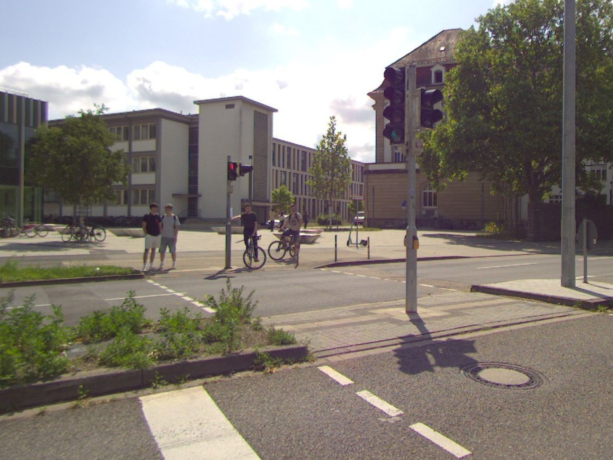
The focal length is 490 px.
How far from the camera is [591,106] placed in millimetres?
28440

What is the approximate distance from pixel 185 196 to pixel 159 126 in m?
7.62

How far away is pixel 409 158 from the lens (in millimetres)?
7042

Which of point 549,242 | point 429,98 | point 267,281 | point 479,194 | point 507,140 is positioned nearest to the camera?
point 429,98

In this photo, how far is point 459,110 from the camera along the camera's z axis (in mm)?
31797

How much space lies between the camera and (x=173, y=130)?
52521mm

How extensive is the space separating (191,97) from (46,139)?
106 ft

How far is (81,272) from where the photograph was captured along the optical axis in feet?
41.2

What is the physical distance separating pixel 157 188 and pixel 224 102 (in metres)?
10.8

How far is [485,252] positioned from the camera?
1976 centimetres

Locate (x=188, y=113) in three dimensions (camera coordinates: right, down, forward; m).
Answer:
(-12.36, -11.84, 53.05)

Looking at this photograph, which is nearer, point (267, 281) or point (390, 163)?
point (267, 281)

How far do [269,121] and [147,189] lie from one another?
14.9 m

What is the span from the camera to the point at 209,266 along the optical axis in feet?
48.2

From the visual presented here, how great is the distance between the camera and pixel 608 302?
23.5ft

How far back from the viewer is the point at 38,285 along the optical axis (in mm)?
11043

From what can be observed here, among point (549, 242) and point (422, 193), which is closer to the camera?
point (549, 242)

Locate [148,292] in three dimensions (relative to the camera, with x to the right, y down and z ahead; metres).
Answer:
(-2.90, 1.11, 9.52)

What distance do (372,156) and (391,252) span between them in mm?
38461

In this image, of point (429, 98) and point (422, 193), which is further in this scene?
point (422, 193)

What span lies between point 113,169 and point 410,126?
18580mm

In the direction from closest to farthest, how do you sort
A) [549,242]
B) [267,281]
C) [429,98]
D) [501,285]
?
[429,98] → [501,285] → [267,281] → [549,242]

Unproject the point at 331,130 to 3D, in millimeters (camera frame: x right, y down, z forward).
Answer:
(2126, -8095, 41212)
